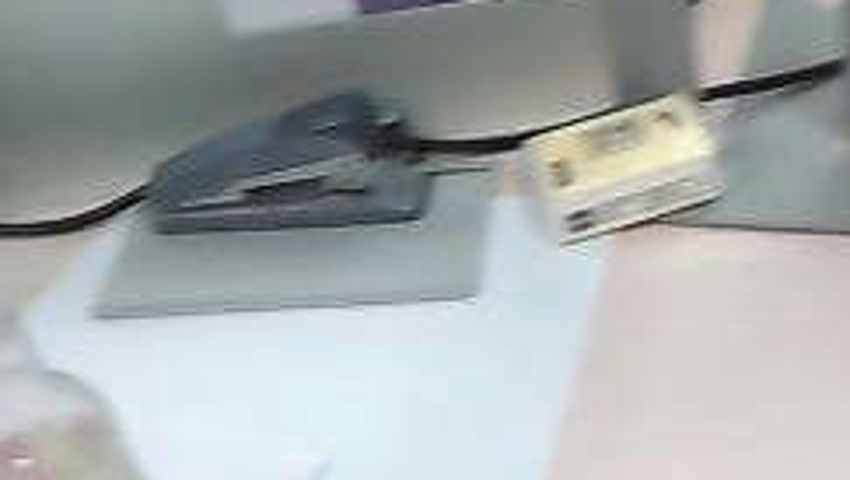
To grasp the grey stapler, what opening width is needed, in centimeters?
5.4
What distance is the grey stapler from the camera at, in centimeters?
74.2
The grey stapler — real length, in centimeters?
12.0
